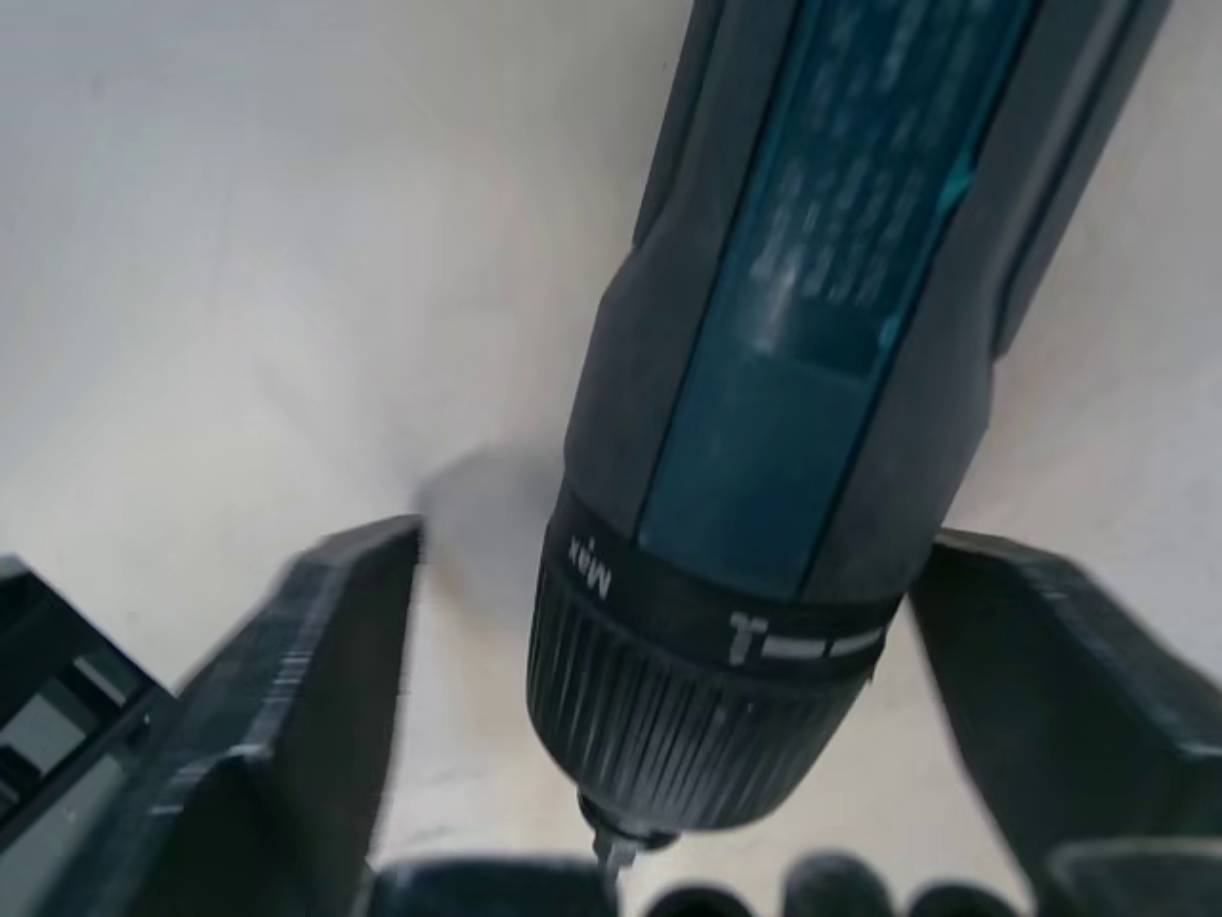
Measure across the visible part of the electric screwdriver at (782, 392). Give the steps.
True size ≈ 3.8 cm
Edge pixels: (599, 314), (964, 470)
Size in the image = sqrt((964 - 599)^2 + (470 - 314)^2) = 397 px
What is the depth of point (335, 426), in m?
0.10
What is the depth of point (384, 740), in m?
0.09
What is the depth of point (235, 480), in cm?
10.4
